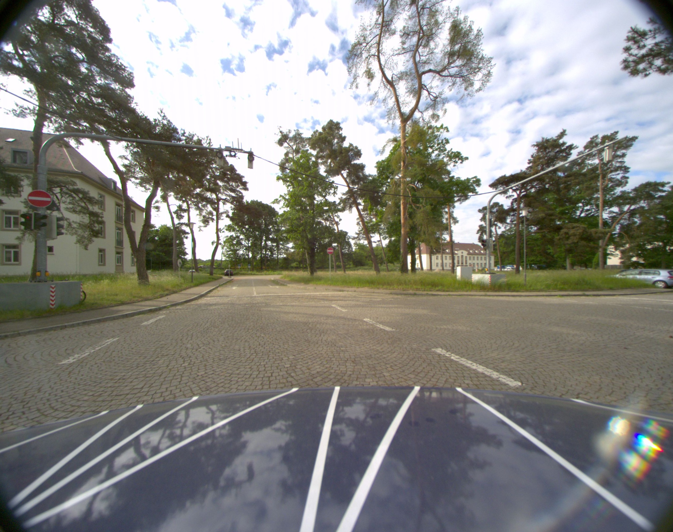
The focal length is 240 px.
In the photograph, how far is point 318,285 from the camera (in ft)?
70.1

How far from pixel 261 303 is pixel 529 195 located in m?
31.4

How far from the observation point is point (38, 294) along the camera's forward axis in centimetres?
774

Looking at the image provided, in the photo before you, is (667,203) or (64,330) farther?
(667,203)

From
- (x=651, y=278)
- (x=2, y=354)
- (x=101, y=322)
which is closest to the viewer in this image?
(x=2, y=354)

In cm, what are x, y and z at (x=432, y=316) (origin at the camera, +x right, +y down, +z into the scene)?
(328, 167, 819)

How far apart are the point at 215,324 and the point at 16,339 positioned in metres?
4.48

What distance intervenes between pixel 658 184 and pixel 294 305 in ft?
249

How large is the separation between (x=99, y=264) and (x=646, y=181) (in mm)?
94776

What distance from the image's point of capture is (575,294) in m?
14.6

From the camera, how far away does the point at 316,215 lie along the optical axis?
25708 mm

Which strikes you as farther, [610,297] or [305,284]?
[305,284]

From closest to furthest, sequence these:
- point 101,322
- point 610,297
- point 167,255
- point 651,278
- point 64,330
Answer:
point 64,330, point 101,322, point 610,297, point 651,278, point 167,255

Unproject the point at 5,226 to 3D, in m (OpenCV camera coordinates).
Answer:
(-33.97, -4.27, 24.19)

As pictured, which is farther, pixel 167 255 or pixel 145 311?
pixel 167 255

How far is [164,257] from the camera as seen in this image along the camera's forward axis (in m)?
77.2

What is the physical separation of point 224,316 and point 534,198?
105 feet

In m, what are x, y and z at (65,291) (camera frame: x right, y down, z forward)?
(-9.74, 0.83, 8.45)

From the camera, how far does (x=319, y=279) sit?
23.1 metres

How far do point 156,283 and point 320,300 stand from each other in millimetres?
10551

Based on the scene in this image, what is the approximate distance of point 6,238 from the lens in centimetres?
2411

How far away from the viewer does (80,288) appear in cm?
914

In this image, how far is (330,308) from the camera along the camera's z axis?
392 inches
